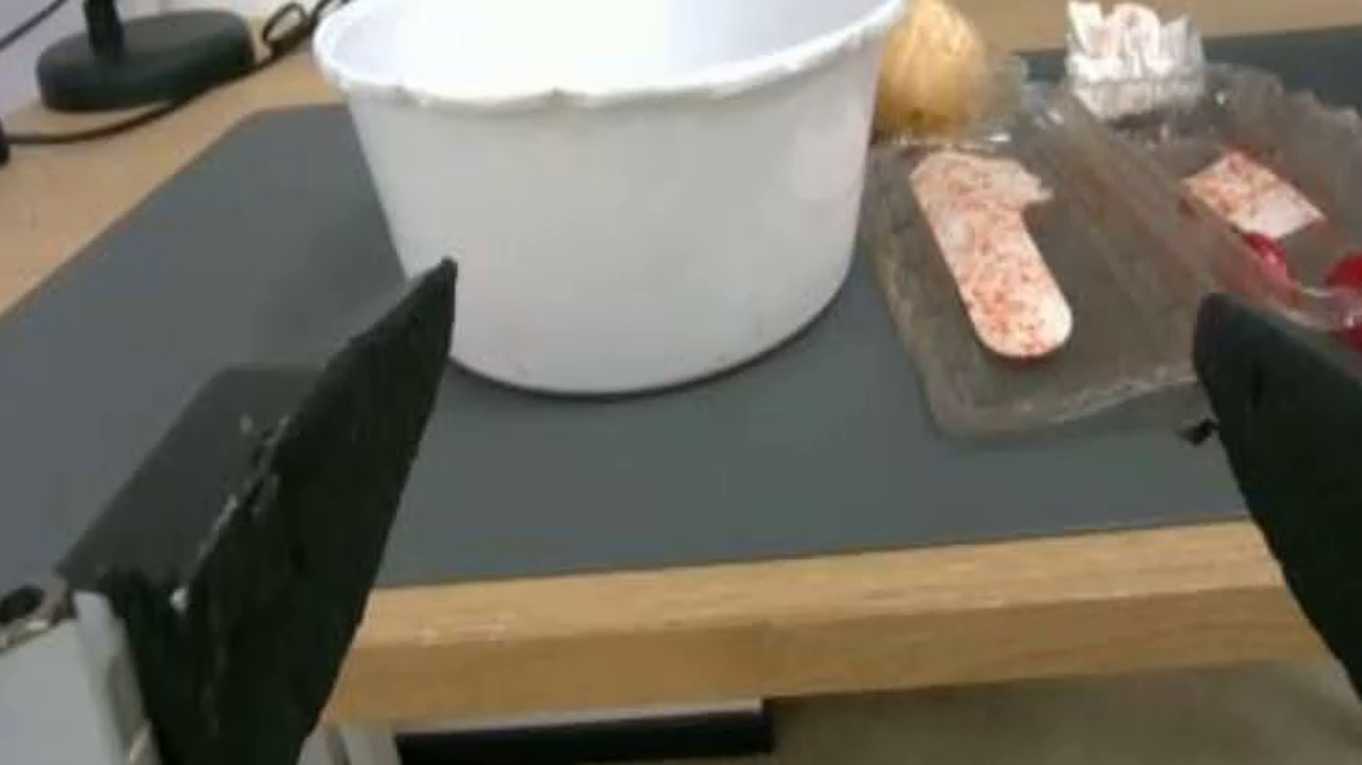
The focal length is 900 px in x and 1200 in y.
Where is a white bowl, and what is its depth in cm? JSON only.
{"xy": [614, 119], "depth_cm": 27.4}
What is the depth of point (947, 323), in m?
0.347
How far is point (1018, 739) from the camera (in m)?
1.149
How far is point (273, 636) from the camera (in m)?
0.080
